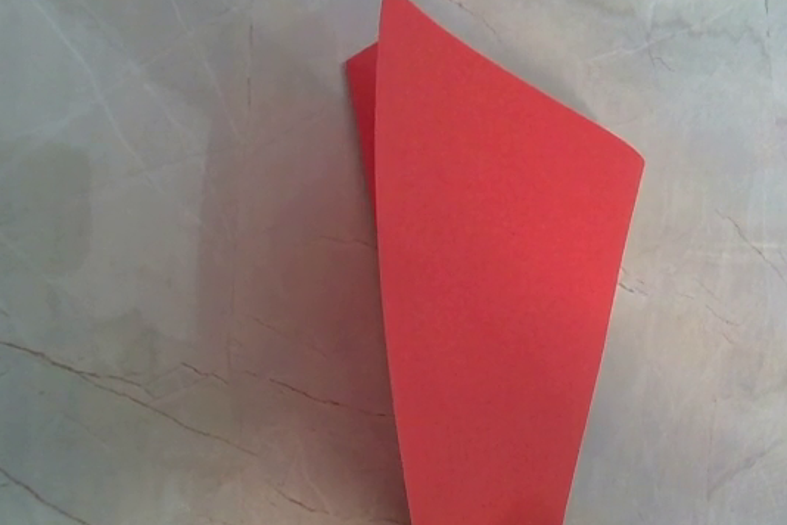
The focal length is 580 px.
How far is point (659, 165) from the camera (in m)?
0.178
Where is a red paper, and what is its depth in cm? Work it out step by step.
Pixel: (504, 195)
Edge pixels: (410, 510), (505, 71)
Apparent span = √((505 - 410)² + (510 - 71)²) = 449 px
Actual span ≈ 10.8 cm
Distance from the camera = focal length · actual span / apparent span = 580 · 10.8 / 449 = 14.0 cm
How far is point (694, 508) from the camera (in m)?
0.232
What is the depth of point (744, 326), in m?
0.229
